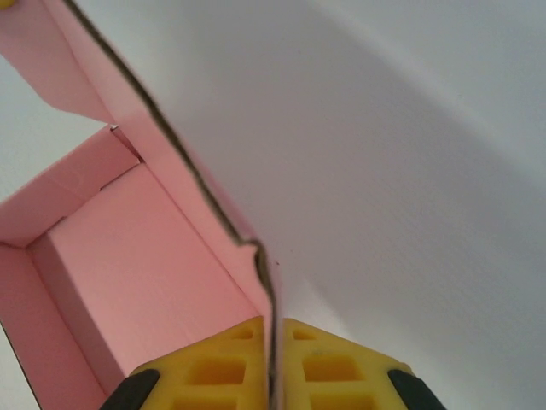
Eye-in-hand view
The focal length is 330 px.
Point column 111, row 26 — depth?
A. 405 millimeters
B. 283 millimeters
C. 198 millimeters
B
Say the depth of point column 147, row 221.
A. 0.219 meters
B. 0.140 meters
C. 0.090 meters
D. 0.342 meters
A
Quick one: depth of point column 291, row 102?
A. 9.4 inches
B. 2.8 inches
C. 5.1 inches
A
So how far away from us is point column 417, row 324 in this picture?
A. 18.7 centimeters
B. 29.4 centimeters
A
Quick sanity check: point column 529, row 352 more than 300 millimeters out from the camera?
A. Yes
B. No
B
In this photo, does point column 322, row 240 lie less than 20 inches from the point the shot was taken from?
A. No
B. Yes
B
